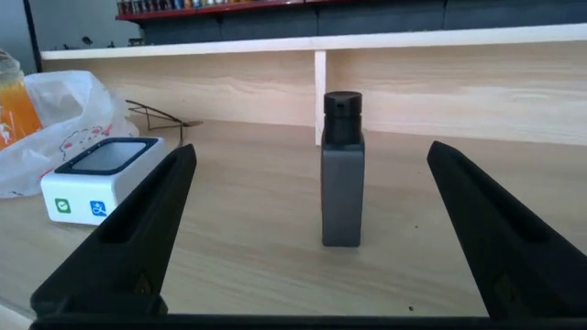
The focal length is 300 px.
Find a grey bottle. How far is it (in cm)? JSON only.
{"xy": [342, 170], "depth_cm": 24.1}
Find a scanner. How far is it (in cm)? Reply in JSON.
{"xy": [105, 179], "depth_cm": 30.6}
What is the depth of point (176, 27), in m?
2.153
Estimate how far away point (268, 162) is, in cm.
45.5
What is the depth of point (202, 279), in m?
0.248
